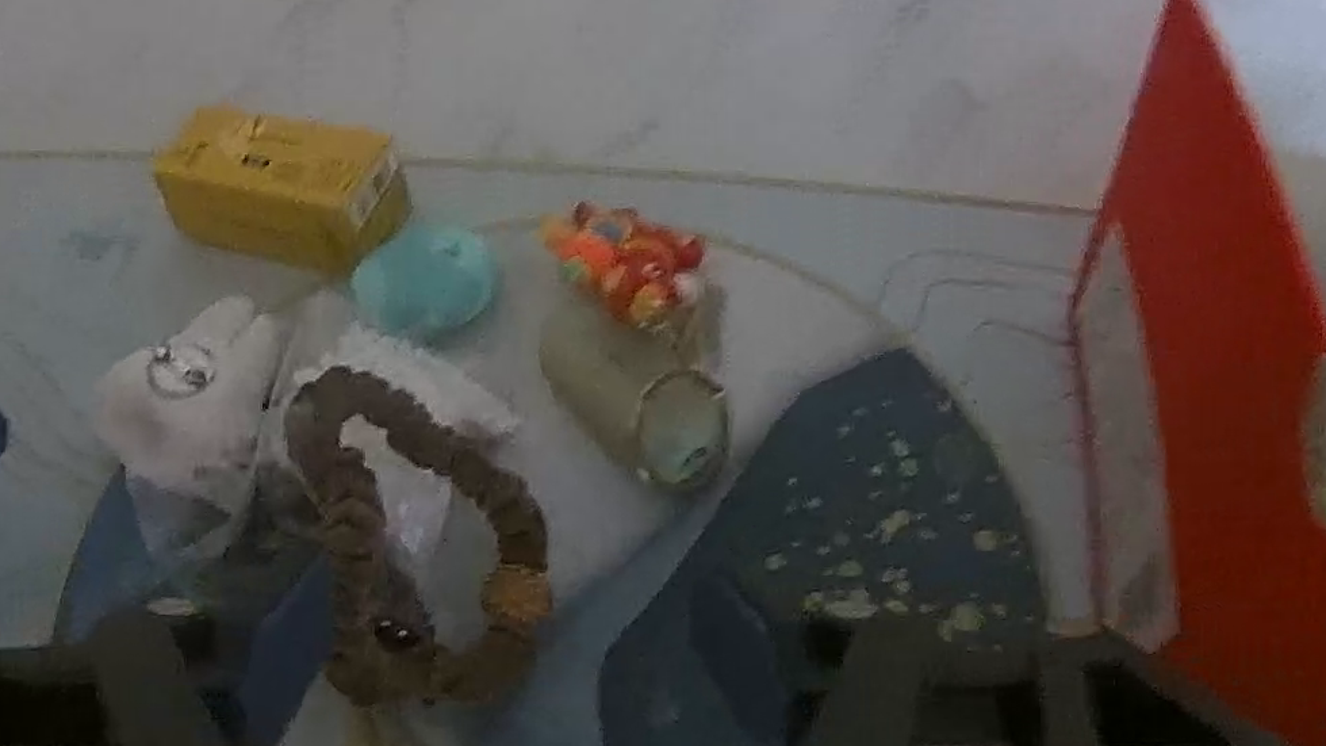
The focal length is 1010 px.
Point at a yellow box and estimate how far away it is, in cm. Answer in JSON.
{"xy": [272, 186], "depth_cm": 27.7}
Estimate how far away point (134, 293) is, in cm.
30.6
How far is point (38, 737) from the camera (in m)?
0.078
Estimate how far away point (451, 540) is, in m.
0.239
